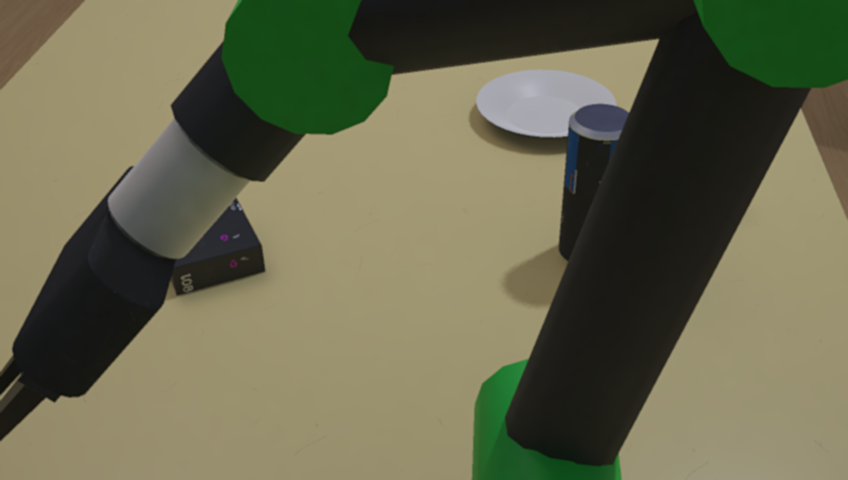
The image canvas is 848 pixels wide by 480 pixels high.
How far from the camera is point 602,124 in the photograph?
76.4cm

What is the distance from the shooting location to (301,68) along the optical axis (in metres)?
0.393

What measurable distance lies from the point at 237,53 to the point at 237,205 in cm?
48.6

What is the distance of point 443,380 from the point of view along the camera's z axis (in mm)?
730

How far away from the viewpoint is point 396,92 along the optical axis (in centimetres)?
109.3

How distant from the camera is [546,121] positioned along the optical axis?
1.029m

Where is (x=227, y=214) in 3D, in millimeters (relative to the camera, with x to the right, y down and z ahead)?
(-171, -22, 856)

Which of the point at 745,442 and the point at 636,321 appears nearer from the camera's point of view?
the point at 636,321

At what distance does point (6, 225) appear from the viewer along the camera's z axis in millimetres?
899

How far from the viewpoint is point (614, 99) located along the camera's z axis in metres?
1.033

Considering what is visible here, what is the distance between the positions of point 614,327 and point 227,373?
0.430m

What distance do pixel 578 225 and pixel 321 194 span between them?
258 mm

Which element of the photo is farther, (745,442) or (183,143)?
(745,442)

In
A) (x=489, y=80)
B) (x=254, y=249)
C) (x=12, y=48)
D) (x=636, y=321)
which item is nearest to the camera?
(x=636, y=321)

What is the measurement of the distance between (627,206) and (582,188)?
438 millimetres

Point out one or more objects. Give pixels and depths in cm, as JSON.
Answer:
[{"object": "plate", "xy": [539, 101], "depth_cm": 106.4}]

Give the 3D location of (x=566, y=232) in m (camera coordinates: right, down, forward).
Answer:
(0.119, -0.006, 0.822)

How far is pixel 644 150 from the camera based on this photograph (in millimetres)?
341
